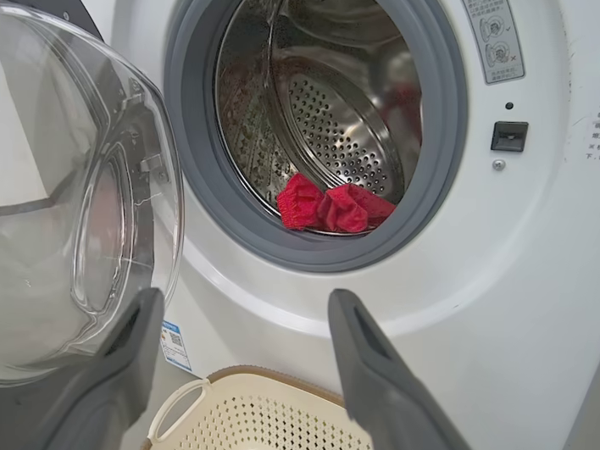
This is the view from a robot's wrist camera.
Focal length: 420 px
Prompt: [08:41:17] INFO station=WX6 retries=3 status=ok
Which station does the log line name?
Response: WX6

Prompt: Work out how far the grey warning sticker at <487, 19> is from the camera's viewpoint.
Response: About 32.6 cm.

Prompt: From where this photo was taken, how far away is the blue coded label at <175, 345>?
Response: About 70.6 cm.

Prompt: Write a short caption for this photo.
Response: Red cloth in a front-loading washer

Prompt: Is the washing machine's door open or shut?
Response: Open

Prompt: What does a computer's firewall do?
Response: Filters network traffic to block unwanted connections

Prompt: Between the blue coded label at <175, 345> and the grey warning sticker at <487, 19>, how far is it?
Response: About 63.1 cm.

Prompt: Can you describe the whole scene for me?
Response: A white front-loading washing machine stands with its clear round door swung open to the left, and a crumpled red cloth lies at the front of its metal drum. Below it is a cream basket with small holes, and two dark grey gripper fingers reach in from the bottom of the view.

